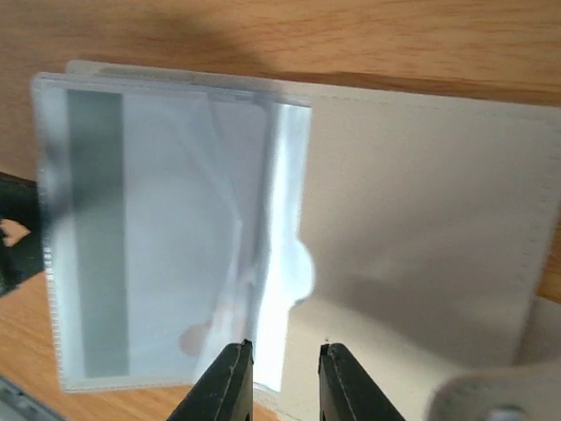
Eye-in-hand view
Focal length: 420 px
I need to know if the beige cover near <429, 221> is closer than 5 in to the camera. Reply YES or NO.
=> YES
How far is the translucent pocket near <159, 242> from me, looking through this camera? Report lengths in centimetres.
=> Maybe 12.0 cm.
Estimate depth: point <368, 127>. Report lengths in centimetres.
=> It's roughly 9.9 cm from the lens.
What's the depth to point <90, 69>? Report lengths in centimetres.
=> Depth: 15.1 cm.
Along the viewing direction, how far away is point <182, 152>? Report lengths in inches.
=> 4.6 in from the camera.
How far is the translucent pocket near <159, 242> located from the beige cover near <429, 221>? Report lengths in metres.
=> About 0.074 m, straight-line.
